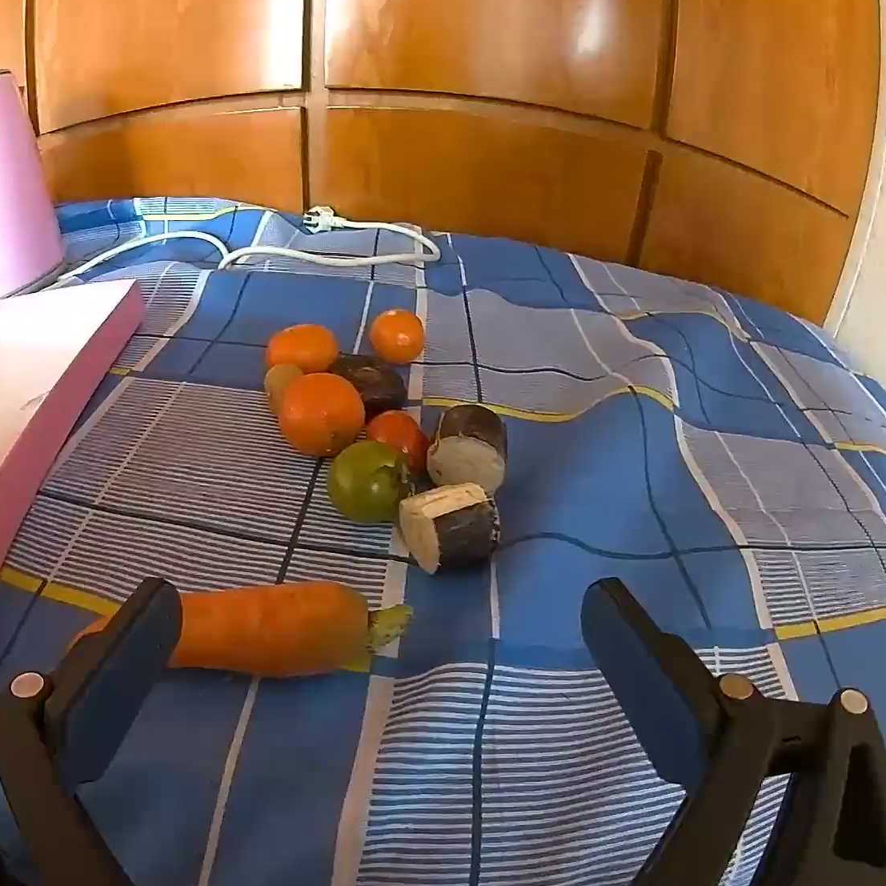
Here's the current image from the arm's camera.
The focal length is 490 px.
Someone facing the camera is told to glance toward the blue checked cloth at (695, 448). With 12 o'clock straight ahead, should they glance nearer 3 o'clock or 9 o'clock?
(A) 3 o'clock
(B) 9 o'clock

B

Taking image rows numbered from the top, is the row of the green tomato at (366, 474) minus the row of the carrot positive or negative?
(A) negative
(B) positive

A

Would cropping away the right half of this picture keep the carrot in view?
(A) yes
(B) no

A

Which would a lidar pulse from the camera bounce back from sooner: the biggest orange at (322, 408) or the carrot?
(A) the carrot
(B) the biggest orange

A

